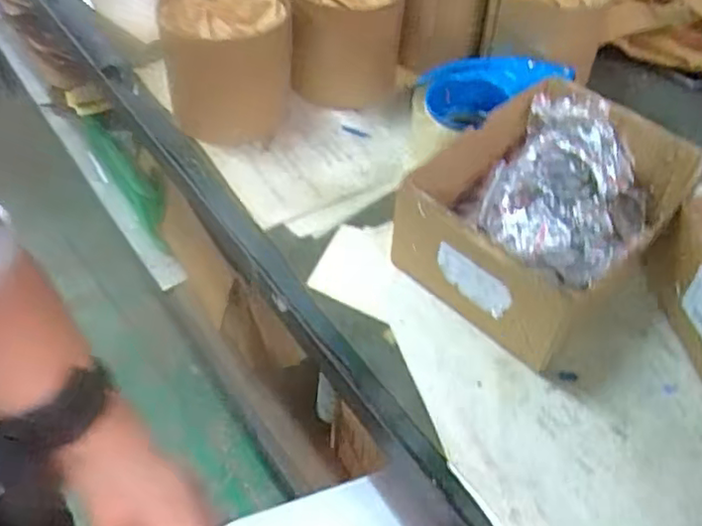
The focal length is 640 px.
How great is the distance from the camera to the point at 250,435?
4.138ft

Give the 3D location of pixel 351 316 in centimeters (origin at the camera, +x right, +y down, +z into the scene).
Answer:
(0.0, 4.1, 49.1)

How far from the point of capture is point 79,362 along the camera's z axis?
40.3 centimetres

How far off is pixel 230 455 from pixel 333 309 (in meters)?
0.856

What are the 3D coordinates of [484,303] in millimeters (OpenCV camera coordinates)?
(96, 29, 459)

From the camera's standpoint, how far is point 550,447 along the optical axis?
429 mm

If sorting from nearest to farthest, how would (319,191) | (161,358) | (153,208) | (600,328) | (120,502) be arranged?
1. (120,502)
2. (600,328)
3. (319,191)
4. (153,208)
5. (161,358)

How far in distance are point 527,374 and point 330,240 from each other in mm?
194

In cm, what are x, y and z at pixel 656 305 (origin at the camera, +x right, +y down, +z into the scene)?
(23.8, 3.3, 50.0)

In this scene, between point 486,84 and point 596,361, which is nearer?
point 596,361

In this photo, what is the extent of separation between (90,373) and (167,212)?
0.638 metres

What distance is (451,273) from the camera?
47.0cm

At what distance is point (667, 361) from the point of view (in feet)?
1.547

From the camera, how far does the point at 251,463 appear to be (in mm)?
1249

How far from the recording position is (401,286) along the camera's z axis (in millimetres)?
513

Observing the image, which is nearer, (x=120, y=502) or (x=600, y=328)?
(x=120, y=502)

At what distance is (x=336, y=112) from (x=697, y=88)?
1.310 ft

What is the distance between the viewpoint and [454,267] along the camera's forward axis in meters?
0.462

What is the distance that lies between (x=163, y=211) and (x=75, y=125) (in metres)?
0.406

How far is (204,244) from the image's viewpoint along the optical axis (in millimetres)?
999

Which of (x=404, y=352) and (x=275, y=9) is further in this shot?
(x=275, y=9)

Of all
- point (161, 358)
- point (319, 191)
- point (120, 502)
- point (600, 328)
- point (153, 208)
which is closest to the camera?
point (120, 502)

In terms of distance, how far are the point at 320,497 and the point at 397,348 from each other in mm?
162
